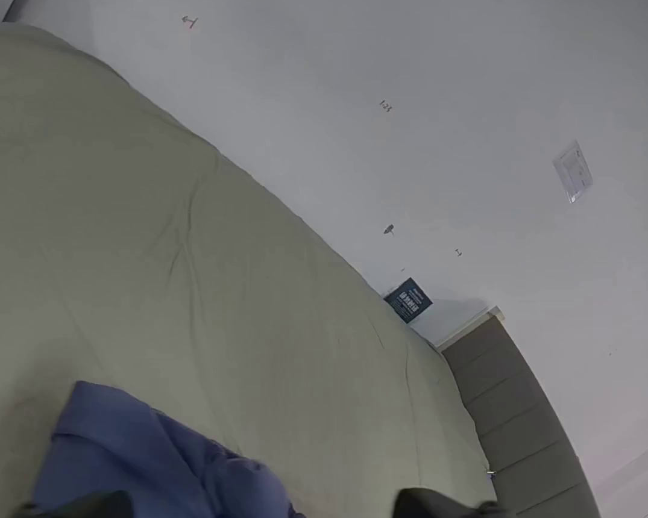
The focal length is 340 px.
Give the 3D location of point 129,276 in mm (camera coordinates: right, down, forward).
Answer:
(-214, 11, 339)

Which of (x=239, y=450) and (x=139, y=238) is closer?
(x=239, y=450)

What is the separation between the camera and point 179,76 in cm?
95.8

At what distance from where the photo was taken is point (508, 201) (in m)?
1.26

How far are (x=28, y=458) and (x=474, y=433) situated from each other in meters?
1.19

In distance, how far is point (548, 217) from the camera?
1.30 meters

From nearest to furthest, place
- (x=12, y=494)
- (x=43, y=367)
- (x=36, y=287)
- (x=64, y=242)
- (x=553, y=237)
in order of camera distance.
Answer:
1. (x=12, y=494)
2. (x=43, y=367)
3. (x=36, y=287)
4. (x=64, y=242)
5. (x=553, y=237)

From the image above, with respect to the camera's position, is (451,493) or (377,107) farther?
(377,107)

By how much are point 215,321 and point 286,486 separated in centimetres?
21.6

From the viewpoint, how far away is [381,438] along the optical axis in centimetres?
53.8

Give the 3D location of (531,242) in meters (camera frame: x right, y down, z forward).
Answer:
(0.900, -0.116, 1.350)

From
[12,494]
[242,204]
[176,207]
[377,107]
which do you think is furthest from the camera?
[377,107]

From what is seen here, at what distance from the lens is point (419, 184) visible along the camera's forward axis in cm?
121.1

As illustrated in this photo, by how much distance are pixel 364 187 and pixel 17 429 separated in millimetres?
1167

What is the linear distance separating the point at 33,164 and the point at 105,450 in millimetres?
381

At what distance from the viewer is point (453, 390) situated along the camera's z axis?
1147mm

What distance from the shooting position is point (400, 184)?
3.956ft

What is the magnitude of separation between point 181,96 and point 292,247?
0.64 metres

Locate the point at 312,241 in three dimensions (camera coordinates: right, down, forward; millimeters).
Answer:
(-34, -55, 1053)

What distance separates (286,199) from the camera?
1184mm

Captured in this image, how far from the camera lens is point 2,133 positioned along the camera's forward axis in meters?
0.31

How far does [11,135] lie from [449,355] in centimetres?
154.9

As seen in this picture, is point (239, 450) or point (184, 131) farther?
point (184, 131)
